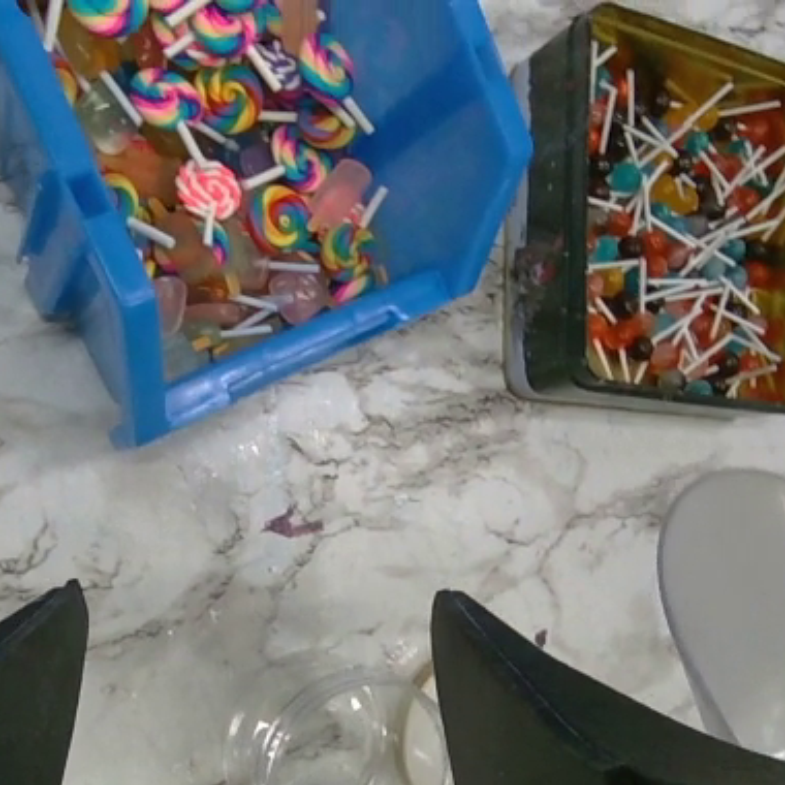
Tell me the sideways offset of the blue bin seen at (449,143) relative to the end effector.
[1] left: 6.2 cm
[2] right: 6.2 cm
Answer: [2] right: 6.2 cm
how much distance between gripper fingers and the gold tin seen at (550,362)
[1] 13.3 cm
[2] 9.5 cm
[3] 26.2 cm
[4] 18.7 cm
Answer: [3] 26.2 cm
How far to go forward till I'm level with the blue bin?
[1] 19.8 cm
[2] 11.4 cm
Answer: [1] 19.8 cm
